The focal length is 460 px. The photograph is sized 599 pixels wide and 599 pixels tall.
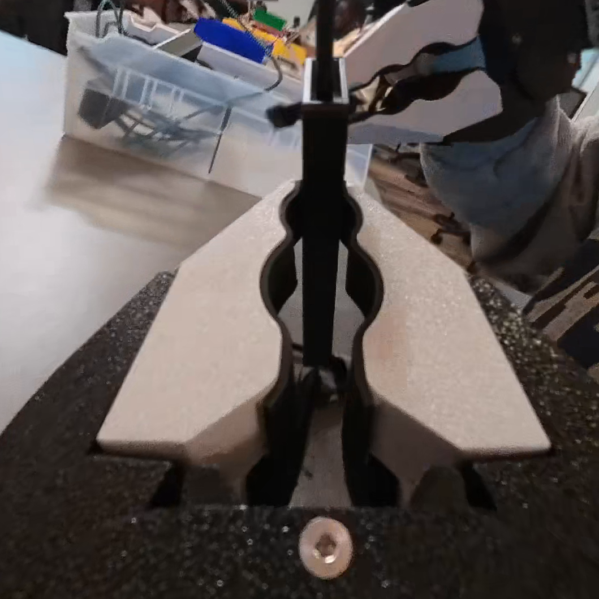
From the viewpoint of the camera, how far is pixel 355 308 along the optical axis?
1.133 feet

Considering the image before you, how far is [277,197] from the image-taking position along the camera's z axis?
11.9cm

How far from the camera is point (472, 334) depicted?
8.2 cm

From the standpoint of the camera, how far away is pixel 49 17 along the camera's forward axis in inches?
66.78

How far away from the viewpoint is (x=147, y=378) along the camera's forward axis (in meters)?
0.077

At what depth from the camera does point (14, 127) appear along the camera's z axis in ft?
1.253

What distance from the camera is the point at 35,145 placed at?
371mm

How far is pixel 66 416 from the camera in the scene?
7.2 cm

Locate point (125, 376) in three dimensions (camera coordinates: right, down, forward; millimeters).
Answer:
(-28, 11, 77)

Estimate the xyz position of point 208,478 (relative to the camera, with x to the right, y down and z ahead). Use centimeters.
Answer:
(-1.2, 2.2, 6.4)

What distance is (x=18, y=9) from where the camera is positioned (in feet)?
5.567
